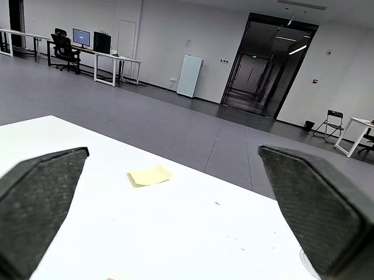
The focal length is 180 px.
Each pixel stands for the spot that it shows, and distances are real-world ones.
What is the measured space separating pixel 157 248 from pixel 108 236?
73mm

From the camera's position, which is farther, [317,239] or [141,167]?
[141,167]

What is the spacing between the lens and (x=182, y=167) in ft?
1.55

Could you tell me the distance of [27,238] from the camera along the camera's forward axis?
58 mm

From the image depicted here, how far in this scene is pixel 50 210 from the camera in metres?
0.07

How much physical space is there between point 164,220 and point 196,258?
79 mm

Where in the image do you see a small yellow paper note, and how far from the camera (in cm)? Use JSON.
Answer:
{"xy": [149, 175], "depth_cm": 39.8}

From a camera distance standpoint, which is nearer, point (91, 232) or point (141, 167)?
point (91, 232)

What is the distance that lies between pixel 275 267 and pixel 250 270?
45 mm

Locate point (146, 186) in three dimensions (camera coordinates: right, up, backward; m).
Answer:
(-0.079, -0.083, -0.368)

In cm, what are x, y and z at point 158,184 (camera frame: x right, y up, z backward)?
(-5.6, -8.3, -38.4)

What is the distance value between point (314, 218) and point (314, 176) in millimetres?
15

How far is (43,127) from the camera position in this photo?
49.0cm

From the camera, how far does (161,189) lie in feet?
1.22

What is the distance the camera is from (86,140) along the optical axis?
48.0cm

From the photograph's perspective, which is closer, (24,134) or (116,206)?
(116,206)

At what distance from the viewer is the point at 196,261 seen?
25.3cm

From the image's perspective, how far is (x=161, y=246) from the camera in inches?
10.29
